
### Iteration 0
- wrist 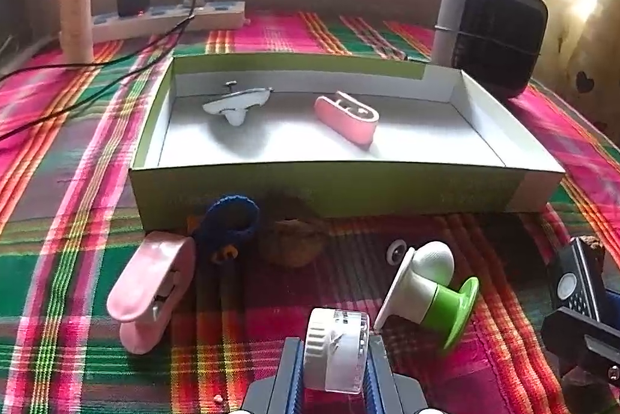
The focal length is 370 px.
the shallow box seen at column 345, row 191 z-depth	16.9 centimetres

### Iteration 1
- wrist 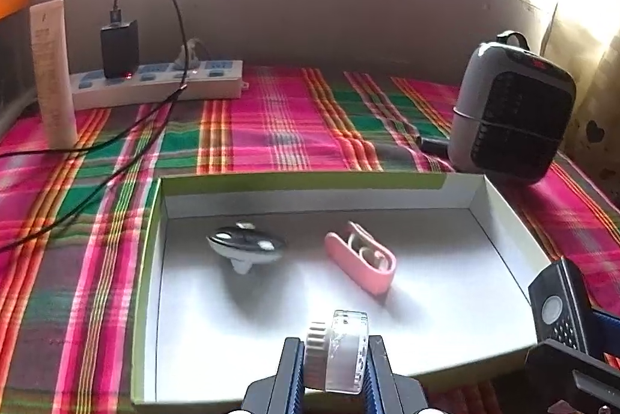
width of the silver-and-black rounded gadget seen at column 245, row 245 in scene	3.2 centimetres

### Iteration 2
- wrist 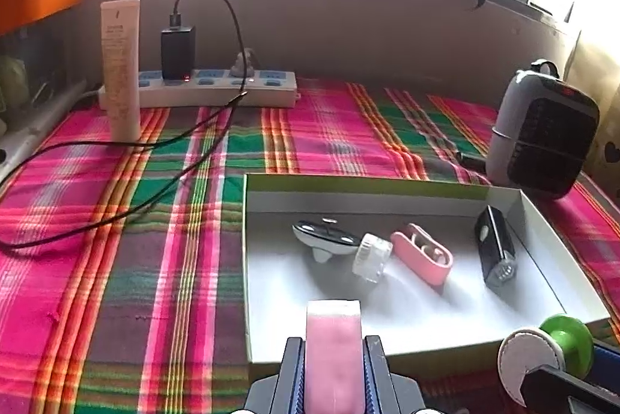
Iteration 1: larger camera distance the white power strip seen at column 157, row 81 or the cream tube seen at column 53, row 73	the white power strip
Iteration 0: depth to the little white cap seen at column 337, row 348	10.7 centimetres
